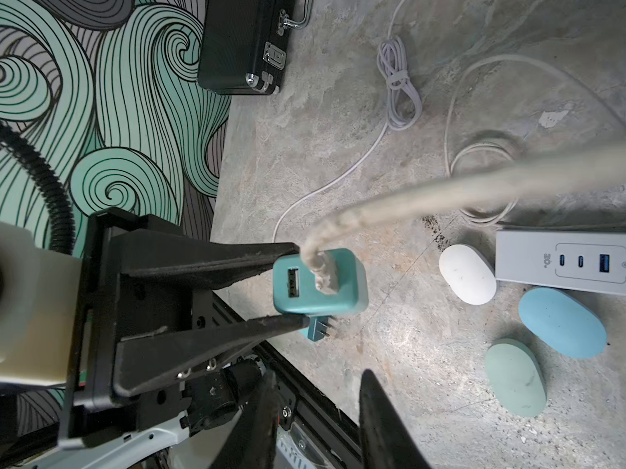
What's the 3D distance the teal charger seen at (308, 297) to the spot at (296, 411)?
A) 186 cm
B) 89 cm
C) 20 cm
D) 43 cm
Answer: D
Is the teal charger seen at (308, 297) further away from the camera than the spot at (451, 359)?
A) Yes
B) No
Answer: B
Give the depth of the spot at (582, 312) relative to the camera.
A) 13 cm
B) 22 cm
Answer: B
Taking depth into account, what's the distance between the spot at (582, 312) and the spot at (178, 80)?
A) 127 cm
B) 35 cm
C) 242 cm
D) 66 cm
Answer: D
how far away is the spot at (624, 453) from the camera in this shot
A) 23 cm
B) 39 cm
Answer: A
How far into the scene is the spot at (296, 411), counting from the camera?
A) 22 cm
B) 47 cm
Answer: B
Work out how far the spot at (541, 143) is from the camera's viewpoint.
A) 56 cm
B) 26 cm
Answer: B
